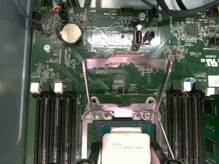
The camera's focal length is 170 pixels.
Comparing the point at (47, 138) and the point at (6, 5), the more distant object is the point at (47, 138).
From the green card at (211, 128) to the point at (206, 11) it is 12.0 cm.
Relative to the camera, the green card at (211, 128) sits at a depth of 14.4 cm.
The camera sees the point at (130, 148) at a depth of 15.1 cm.
